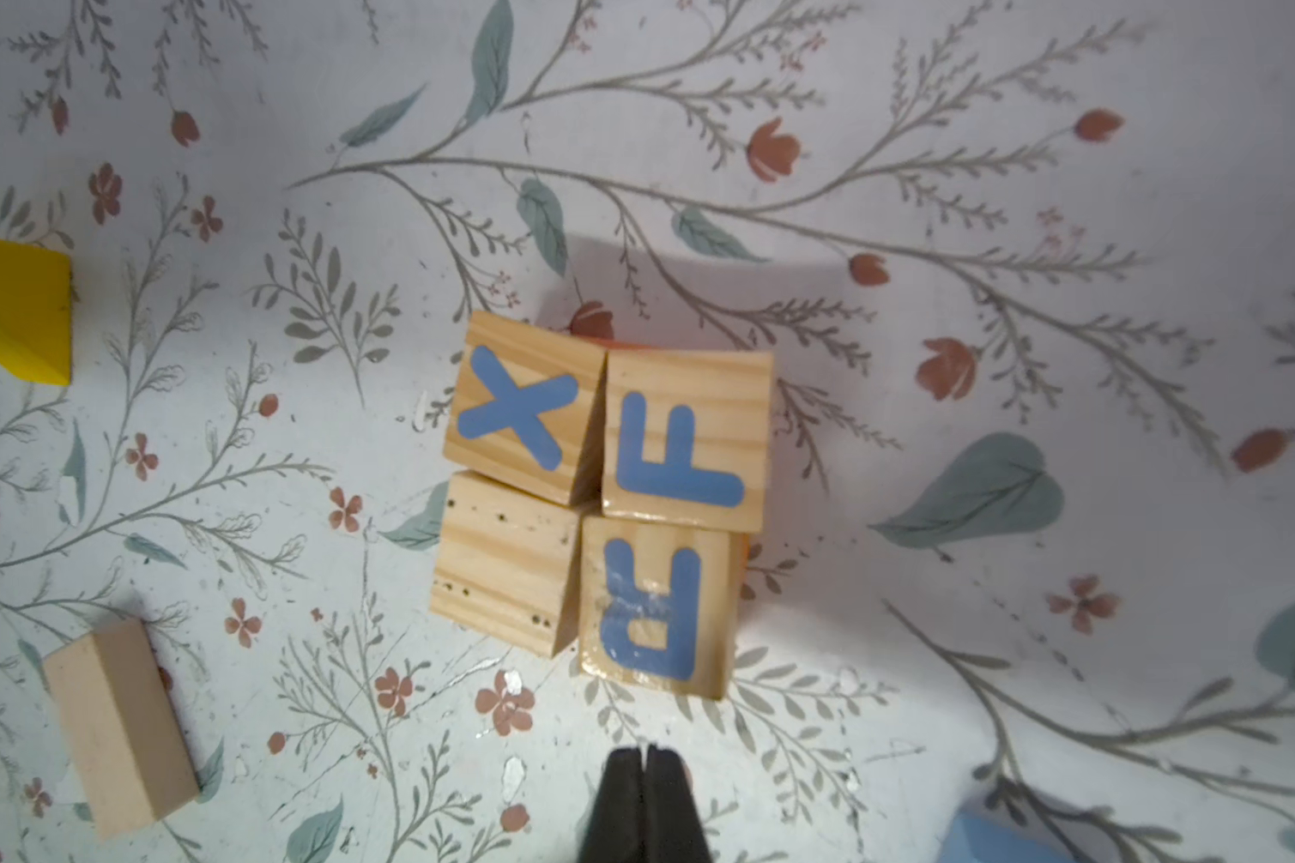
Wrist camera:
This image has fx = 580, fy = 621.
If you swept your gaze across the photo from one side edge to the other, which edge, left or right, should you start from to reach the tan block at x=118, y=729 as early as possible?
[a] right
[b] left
b
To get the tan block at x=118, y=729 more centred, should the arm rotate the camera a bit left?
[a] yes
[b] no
a
